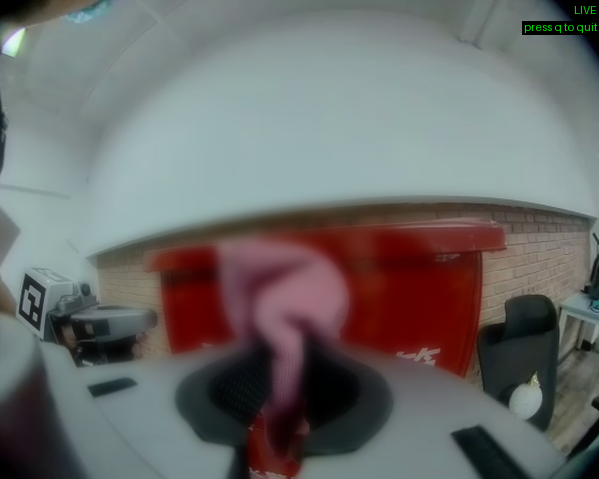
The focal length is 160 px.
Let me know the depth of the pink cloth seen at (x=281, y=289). 8.8 cm
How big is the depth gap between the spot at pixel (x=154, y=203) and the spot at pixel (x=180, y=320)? 51.6 cm
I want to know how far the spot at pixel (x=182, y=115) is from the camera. 66.0 cm
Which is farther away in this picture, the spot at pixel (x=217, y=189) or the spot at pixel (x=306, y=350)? The spot at pixel (x=217, y=189)
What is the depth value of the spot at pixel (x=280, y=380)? 7.9 cm
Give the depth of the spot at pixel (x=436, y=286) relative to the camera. 9.9 cm
